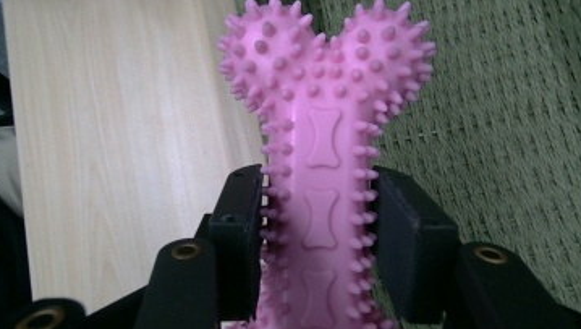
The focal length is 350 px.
Prompt: Looking at this photo, what's the depth of point (232, 258)?
1: 0.040 metres
2: 0.113 metres
3: 0.067 metres
Response: 3: 0.067 metres

Prompt: Which of the two, point (89, 10) or point (245, 57), is further from the camera?
1: point (89, 10)
2: point (245, 57)
Response: 1: point (89, 10)

Prompt: What is the direct line distance between point (89, 10) and point (232, 258)?
1: 0.744 metres
2: 0.085 metres
3: 0.361 metres
4: 0.175 metres
Response: 3: 0.361 metres

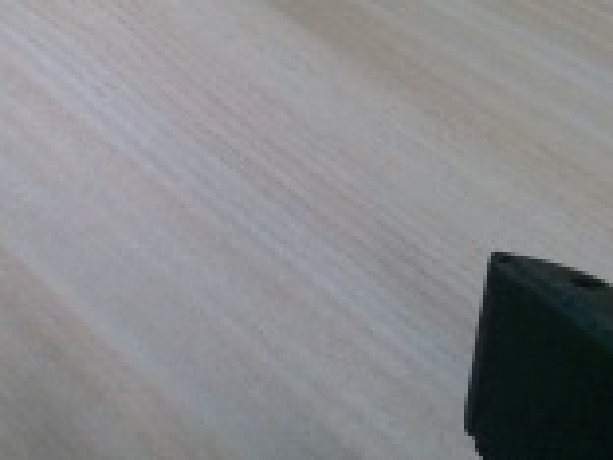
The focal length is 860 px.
Prompt: Looking at this photo, what's the depth of point (17, 9)?
1: 0.167 metres
2: 0.106 metres
Response: 1: 0.167 metres

Prompt: Which of the two, point (233, 60) or point (41, 222), is further from the camera?
1: point (233, 60)
2: point (41, 222)
Response: 1: point (233, 60)

Prompt: What is the direct line distance between point (414, 127) and point (371, 135)?
Response: 0.008 metres

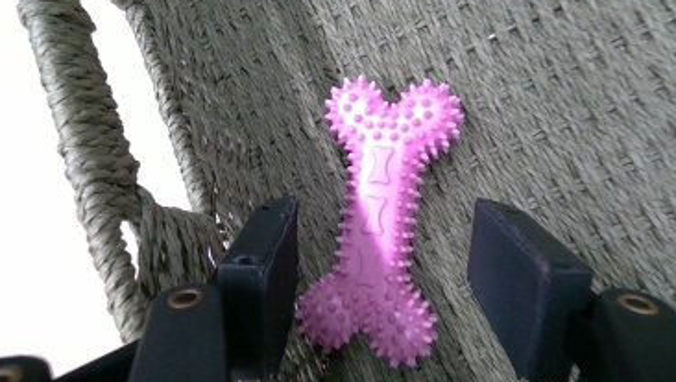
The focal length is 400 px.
Prompt: Looking at this photo, what's the depth of point (409, 194)?
1: 0.076 metres
2: 0.353 metres
3: 0.762 metres
4: 0.163 metres
Response: 4: 0.163 metres

Prompt: Which of the two, point (237, 226) or point (250, 253), is further from the camera?
1: point (237, 226)
2: point (250, 253)
Response: 1: point (237, 226)

Prompt: What is the direct line distance between point (237, 226) and point (250, 253)?
1: 0.078 metres
2: 0.024 metres
3: 0.141 metres
4: 0.044 metres
Response: 1: 0.078 metres

